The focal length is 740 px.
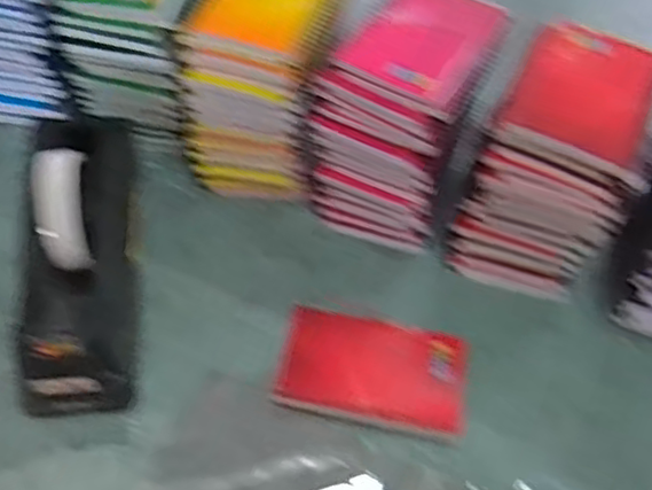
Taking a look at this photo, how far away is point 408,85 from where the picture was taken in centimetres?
52.3

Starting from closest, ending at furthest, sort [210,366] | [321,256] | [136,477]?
[136,477] < [210,366] < [321,256]

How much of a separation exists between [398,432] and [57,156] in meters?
0.296

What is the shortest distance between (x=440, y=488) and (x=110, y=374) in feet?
0.761

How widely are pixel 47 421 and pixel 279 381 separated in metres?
0.159

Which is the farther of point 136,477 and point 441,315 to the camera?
point 441,315

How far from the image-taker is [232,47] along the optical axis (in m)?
0.559

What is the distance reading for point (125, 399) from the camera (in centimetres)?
50.4

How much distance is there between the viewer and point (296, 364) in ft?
1.775

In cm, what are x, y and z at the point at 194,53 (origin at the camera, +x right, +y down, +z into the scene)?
(-10.1, -14.7, 56.4)

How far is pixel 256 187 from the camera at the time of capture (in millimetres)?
632

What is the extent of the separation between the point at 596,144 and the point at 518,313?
15.3cm

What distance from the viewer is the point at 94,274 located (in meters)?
0.498

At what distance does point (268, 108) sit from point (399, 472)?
11.42 inches

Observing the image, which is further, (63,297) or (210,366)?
(210,366)

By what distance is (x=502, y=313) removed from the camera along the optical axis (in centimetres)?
59.1

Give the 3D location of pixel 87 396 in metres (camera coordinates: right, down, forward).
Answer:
(-0.158, 0.100, 0.487)

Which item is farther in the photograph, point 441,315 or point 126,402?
point 441,315

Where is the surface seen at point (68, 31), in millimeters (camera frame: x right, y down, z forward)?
(-207, -171, 587)

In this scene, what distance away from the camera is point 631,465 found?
1.657ft

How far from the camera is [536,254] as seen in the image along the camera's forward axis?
1.913 feet

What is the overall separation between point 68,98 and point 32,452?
314 millimetres

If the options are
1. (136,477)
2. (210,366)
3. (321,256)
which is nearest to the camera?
(136,477)
